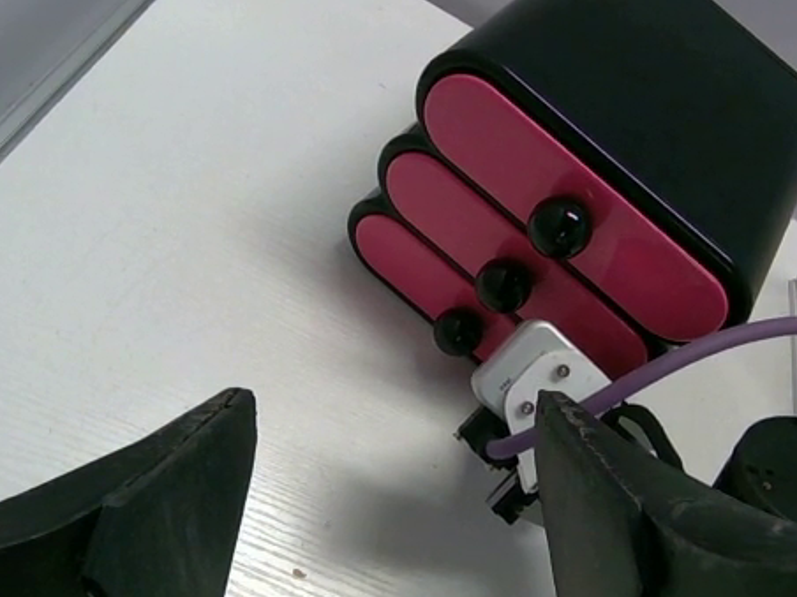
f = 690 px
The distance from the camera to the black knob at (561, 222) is 0.316 meters.
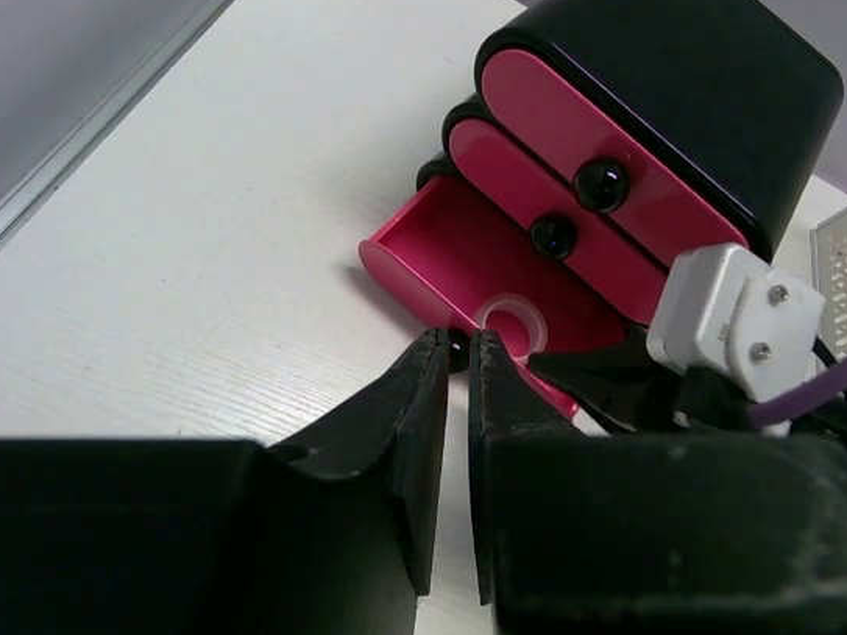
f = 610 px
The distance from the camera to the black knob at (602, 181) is 0.317 meters.
